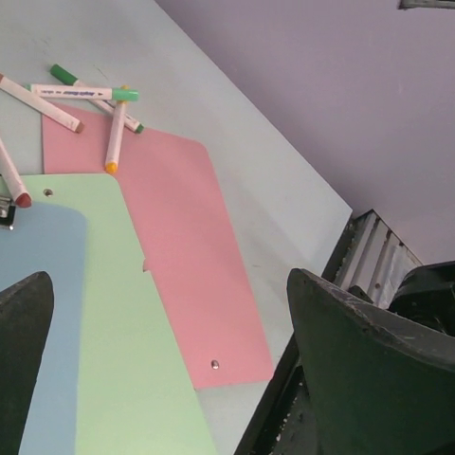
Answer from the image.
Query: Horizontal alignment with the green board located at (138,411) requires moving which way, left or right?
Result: left
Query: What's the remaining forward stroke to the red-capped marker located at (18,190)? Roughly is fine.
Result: 15 cm
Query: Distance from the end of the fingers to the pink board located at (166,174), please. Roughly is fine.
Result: 33 cm
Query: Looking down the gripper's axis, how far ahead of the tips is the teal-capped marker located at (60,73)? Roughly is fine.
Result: 35 cm
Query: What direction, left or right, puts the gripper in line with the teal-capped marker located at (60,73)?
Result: left
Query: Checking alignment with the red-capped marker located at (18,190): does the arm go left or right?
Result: left
